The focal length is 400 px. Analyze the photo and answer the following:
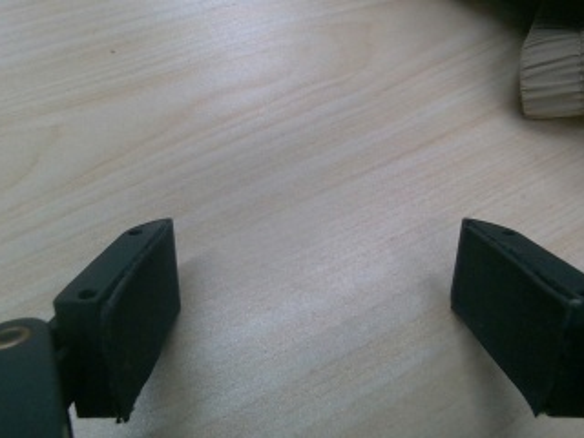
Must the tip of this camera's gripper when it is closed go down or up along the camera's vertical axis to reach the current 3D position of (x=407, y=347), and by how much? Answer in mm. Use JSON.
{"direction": "down", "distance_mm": 29}

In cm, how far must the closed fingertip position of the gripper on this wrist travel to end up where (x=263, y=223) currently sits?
2.2

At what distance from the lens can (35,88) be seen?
14.5 cm

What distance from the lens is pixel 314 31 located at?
17.1 centimetres

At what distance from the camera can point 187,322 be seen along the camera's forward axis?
11.2 centimetres

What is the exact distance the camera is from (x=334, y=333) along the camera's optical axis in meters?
0.114

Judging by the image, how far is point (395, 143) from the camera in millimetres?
147

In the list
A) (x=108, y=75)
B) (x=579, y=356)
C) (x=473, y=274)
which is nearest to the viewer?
(x=579, y=356)

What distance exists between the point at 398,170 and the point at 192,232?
7.4cm

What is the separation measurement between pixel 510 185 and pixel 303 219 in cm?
7.5

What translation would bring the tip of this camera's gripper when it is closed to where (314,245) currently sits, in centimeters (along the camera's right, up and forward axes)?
(0.2, -0.1, 1.2)

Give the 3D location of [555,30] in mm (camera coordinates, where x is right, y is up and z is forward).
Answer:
(101, 72, 154)

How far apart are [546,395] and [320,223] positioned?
0.247 ft

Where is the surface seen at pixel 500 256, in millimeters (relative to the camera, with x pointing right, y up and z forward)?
(42, -7, 81)

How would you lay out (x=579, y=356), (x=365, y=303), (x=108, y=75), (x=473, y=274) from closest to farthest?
(x=579, y=356) < (x=473, y=274) < (x=365, y=303) < (x=108, y=75)

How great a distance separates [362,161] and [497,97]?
0.068 m

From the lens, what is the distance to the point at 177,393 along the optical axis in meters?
0.103

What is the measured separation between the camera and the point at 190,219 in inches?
4.95

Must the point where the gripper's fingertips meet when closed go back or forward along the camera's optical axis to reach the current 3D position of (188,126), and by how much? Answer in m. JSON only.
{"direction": "forward", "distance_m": 0.028}

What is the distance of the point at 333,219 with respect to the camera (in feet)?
0.429

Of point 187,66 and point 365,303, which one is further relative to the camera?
point 187,66

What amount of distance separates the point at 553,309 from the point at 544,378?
0.013m

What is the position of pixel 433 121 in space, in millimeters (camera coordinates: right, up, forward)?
(54, 37, 153)

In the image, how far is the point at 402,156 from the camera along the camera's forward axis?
0.144m

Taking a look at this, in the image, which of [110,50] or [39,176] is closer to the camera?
[39,176]

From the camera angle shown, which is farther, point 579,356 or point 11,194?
point 11,194

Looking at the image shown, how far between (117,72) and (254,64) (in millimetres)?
54
